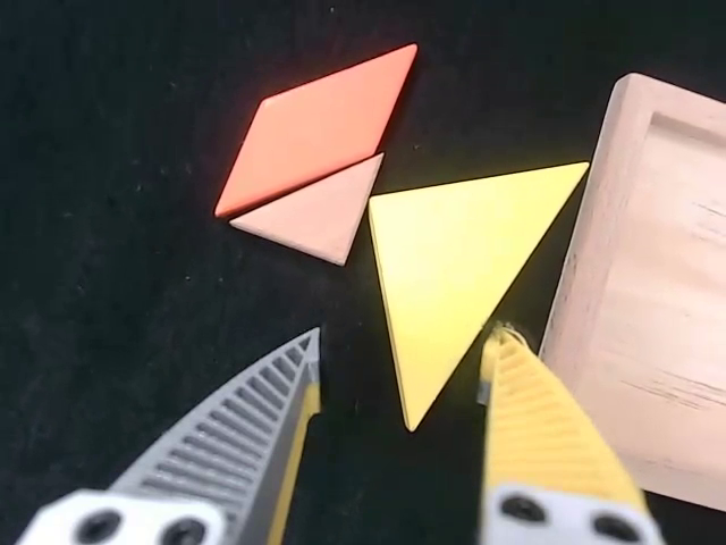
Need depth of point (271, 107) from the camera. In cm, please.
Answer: 14.3 cm
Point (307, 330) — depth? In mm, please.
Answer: 151 mm
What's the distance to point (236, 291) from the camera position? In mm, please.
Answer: 149 mm
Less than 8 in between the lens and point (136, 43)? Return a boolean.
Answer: true
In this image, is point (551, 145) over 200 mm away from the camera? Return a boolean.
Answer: false
